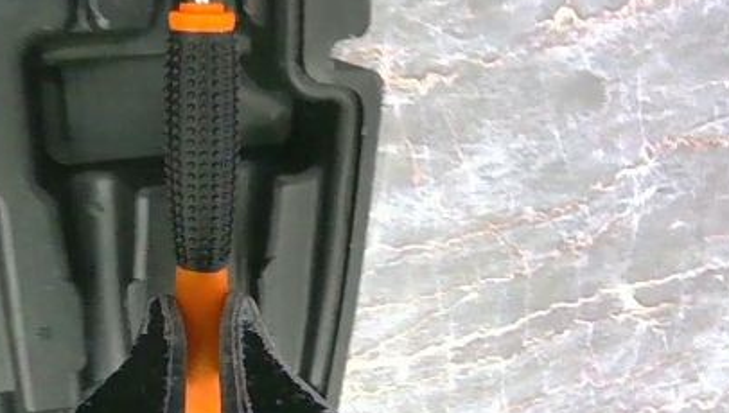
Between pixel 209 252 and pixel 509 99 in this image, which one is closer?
pixel 209 252

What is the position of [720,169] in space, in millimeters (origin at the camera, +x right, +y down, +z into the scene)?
(102, -11, 251)

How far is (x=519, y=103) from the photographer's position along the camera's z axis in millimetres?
214

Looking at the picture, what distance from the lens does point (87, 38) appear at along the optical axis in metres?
0.141

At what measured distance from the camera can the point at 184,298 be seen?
133mm

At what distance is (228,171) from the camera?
0.130 m

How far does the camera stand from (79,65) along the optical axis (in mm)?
144

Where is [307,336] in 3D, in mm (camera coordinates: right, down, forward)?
(-14, 30, 181)

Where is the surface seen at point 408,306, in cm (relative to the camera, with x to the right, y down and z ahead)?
(1.1, 2.8, 22.5)

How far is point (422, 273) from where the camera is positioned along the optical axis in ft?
0.732

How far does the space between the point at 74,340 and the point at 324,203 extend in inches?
2.45

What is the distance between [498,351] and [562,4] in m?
0.102

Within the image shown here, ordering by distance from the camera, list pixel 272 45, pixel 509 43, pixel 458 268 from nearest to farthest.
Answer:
pixel 272 45, pixel 509 43, pixel 458 268

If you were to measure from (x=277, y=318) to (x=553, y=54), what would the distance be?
10.0cm

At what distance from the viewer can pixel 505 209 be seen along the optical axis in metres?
0.225

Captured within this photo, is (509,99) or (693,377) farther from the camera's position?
(693,377)

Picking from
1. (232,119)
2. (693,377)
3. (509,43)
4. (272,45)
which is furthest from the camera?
(693,377)

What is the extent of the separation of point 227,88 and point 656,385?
20.8 cm

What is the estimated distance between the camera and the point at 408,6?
0.191 metres

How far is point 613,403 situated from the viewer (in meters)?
0.274

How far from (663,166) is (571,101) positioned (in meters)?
0.040

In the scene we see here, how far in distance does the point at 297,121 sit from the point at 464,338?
10.2cm

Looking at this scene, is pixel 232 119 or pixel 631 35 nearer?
pixel 232 119
